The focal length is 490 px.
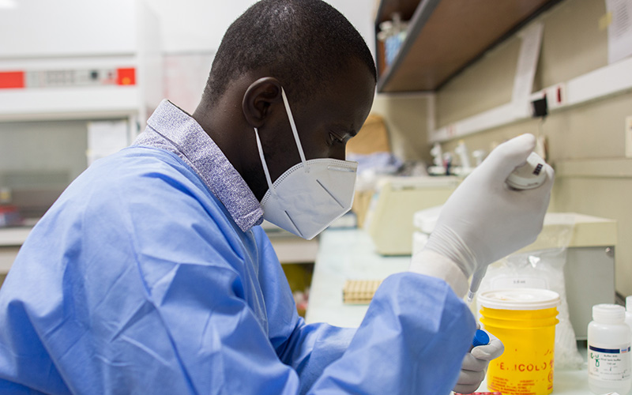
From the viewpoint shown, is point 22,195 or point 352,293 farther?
point 22,195

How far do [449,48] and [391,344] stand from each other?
183 centimetres

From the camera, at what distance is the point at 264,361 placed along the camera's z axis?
0.56 meters

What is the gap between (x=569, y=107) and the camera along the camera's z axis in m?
1.40

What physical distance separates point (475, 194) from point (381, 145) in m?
2.69

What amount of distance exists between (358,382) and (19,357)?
41cm

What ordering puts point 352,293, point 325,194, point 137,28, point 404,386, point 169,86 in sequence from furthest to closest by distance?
1. point 169,86
2. point 137,28
3. point 352,293
4. point 325,194
5. point 404,386

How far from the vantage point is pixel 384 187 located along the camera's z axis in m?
1.87

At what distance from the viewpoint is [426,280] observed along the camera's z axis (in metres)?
0.57

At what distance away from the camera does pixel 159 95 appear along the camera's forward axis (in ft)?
9.86

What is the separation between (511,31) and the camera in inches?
71.1

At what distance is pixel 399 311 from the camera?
554 mm

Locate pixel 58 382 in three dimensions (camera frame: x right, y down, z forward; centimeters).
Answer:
(-31, 22, 59)

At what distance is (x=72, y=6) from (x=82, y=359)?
2715 millimetres

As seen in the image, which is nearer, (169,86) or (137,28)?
(137,28)

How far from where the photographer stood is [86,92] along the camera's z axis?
265 cm

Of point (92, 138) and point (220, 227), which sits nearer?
point (220, 227)

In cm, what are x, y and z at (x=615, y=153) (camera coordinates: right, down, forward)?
(73, -11, 119)

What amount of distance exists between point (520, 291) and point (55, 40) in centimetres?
273

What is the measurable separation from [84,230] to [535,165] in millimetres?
560

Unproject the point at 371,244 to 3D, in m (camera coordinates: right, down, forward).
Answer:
(0.26, 0.22, 2.26)

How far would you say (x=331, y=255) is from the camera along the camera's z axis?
6.78ft

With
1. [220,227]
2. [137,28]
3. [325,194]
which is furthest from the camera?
[137,28]
